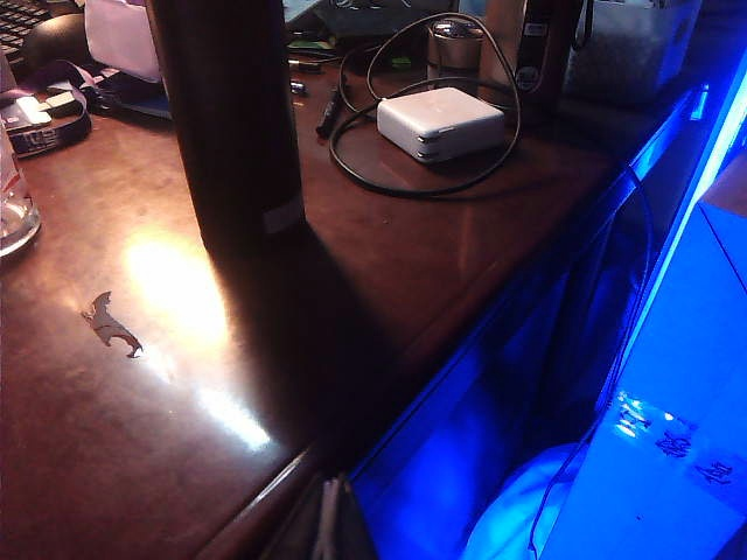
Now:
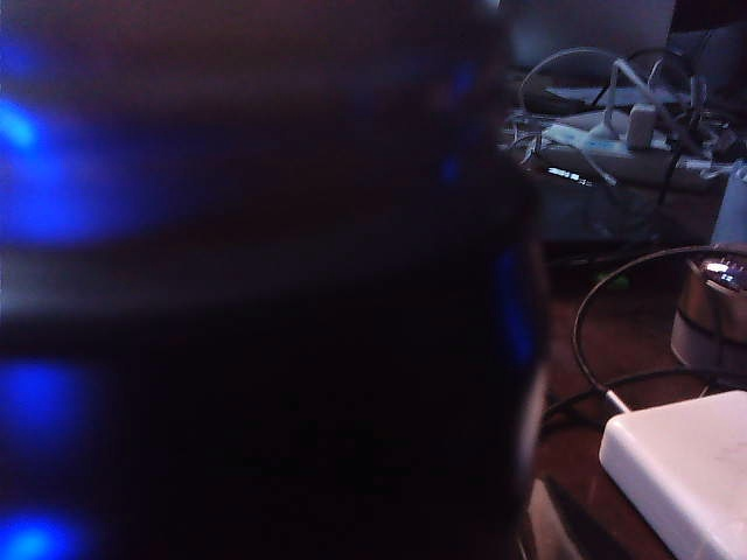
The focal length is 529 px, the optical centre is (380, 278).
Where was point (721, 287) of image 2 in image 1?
[443, 36]
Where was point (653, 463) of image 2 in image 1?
[396, 113]
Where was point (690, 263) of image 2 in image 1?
[427, 27]
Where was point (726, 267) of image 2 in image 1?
[449, 25]
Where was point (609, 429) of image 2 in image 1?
[379, 109]
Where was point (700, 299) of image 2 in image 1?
[432, 47]
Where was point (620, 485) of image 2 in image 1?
[387, 136]
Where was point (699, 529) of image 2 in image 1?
[412, 129]
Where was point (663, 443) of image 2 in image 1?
[402, 106]
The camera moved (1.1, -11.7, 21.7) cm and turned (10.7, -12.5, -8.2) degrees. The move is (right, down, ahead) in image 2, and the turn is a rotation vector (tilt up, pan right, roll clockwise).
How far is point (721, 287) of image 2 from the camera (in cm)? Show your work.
Same point in image 1: (443, 36)
Lens distortion: small
Without the rotation = (443, 36) rotated by (-10.7, 12.5, 8.2) degrees = (584, 157)
Disparity in x = 584 − 721 = -137 px
Pixels from centre = 584 − 380 = 204 px
Depth = (focal length × move right − pixels from centre × move ahead) / disparity = (529 × 1.1 − 204 × 21.7) / (-137) = (581.9 − 4426.8) / (-137) = -3844.9 / (-137) = 28.1 cm
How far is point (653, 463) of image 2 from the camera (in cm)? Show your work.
Same point in image 1: (396, 113)
Lens distortion: small
Without the rotation = (396, 113) rotated by (-10.7, 12.5, 8.2) degrees = (528, 225)
Disparity in y = 225 − 463 = -238 px
Pixels from centre = 225 − 278 = -53 px
Depth = (focal length × move down − pixels from centre × move ahead) / disparity = (529 × (-11.7) − (-53) × 21.7) / (-238) = (-6189.3 − (-1150.1)) / (-238) = -5039.2 / (-238) = 21.2 cm
